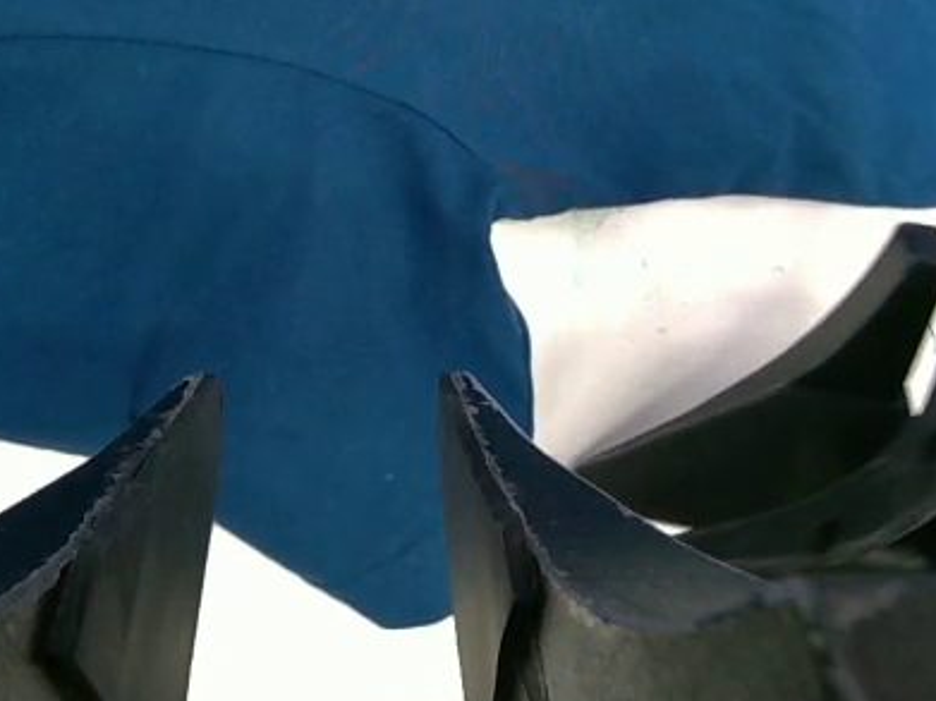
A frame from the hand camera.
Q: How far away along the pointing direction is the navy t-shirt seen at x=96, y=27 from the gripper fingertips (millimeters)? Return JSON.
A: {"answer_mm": 87}
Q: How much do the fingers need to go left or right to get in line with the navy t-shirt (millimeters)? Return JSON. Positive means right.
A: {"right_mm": -53}
